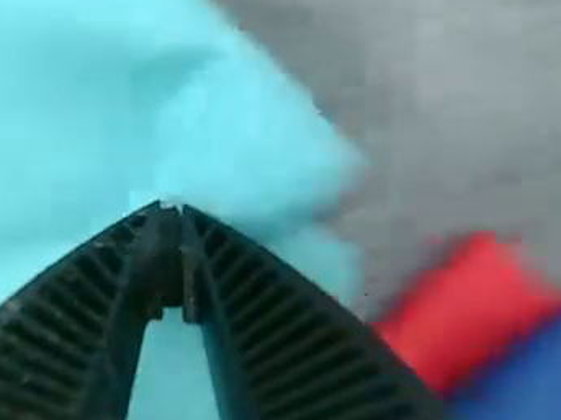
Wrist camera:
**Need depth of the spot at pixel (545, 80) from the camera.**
Approx. 15.0 centimeters

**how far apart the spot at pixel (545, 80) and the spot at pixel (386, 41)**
Approx. 3.4 centimeters

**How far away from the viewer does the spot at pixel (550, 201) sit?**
Approx. 16.3 centimeters

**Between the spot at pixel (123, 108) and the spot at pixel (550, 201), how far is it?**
Approx. 9.2 centimeters

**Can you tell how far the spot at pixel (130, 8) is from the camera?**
Approx. 12.9 centimeters

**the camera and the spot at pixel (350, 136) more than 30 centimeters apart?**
No

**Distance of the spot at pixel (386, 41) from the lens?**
Approx. 14.2 centimeters

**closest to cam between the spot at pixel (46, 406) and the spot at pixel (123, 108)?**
The spot at pixel (46, 406)

